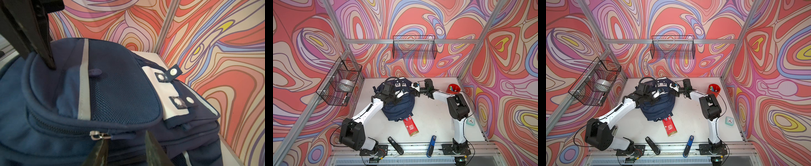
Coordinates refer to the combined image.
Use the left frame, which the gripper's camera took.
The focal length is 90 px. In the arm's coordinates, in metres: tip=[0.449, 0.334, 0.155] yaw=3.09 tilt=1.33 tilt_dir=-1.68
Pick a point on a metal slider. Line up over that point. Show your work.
Metal slider: pixel (96, 134)
Spot straight below the gripper: (126, 135)
Gap right in the image ≈ -0.029 m
Gap up in the image ≈ -0.005 m
Image right, in the arm's axes = (cos(yaw), sin(yaw)) = (cos(3.09), sin(3.09)) = (-0.999, 0.052)
Image up, in the arm's axes = (-sin(yaw), cos(yaw)) = (-0.052, -0.999)
Move = gap right × image right + gap up × image up = -0.029 × (-0.999, 0.052) + (-0.005) × (-0.052, -0.999) = (0.029, 0.003) m
New position = tip + move = (0.449, 0.334) + (0.029, 0.003) = (0.478, 0.337) m
Length of the move = √(0.029² + 0.003²) = 0.029 m
Lined up already (within 0.02 m)? 0.029 ≥ 0.02, so no
